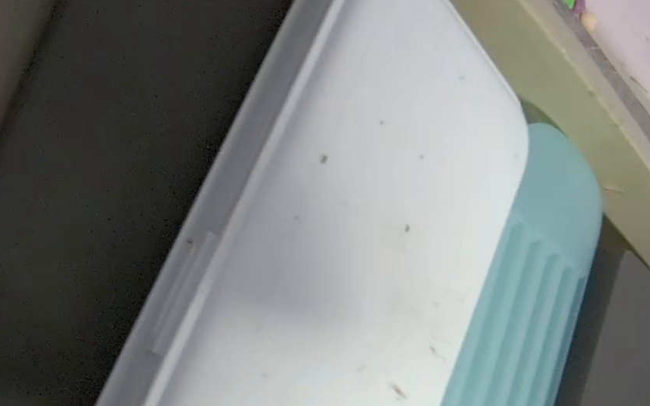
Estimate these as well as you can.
Seen from the camera, of point column 260, row 73 and point column 496, row 310 the further one is point column 496, row 310.
Taking depth into account, point column 496, row 310 and point column 143, row 390 are 5 inches apart.
In the depth comparison of point column 206, row 62 and point column 143, row 390, the closer one is point column 143, row 390.
In camera coordinates, point column 436, row 221 has a depth of 6 inches.
The estimated distance from point column 125, row 256 to point column 206, row 62 is 2 inches.
From where the picture was taken, point column 125, row 256 is about 5 inches away.
The camera's distance to point column 35, row 283 comes out to 4 inches.
